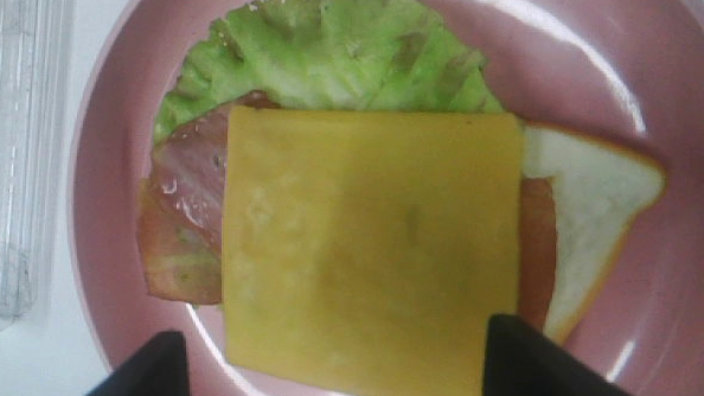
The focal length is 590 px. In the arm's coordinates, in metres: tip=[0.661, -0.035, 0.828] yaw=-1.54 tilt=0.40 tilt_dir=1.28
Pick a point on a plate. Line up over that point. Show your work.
Plate: pixel (592, 43)
Going straight down, the gripper lands at: (379, 294)
Gap right in the image ≈ 0.046 m
Gap up in the image ≈ 0.067 m
Image right, in the arm's axes = (cos(yaw), sin(yaw)) = (cos(-1.54), sin(-1.54)) = (0.031, -1.000)
Image up, in the arm's axes = (-sin(yaw), cos(yaw)) = (1.000, 0.031)
Move = gap right × image right + gap up × image up = 0.046 × (0.031, -1.000) + 0.067 × (1.000, 0.031) = (0.068, -0.044) m
Target = tip + move = (0.661, -0.035) + (0.068, -0.044) = (0.729, -0.079) m
Distance to move = √(0.068² + (-0.044)²) = 0.081 m
Already lined up (within 0.02 m)? 0.081 ≥ 0.02, so no
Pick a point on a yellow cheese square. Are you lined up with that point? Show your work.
Yellow cheese square: pixel (370, 246)
Going straight down, the gripper lands at: (379, 294)
Gap right in the image ≈ -0.004 m
Gap up in the image ≈ 0.013 m
Image right, in the arm's axes = (cos(yaw), sin(yaw)) = (cos(-1.54), sin(-1.54)) = (0.031, -1.000)
Image up, in the arm's axes = (-sin(yaw), cos(yaw)) = (1.000, 0.031)
Move = gap right × image right + gap up × image up = -0.004 × (0.031, -1.000) + 0.013 × (1.000, 0.031) = (0.013, 0.004) m
Target = tip + move = (0.661, -0.035) + (0.013, 0.004) = (0.674, -0.031) m
Distance to move = √(0.013² + 0.004²) = 0.014 m
Lined up (within 0.02 m)? 0.014 < 0.02, so yes
